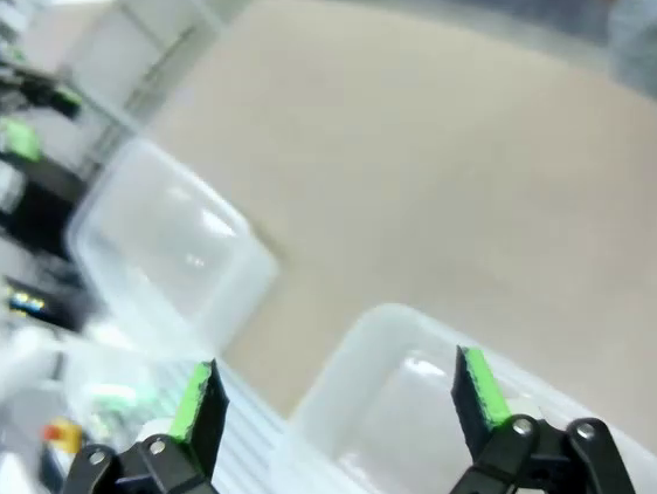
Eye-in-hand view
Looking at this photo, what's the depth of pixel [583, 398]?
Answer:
34.9 centimetres.
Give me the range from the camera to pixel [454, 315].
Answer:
43.6 centimetres.
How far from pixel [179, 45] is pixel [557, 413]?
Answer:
267.2 centimetres.
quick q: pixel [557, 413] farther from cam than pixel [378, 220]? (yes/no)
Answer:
No.
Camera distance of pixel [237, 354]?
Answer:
52.0 centimetres.
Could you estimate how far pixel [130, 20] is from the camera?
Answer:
201.4 centimetres.
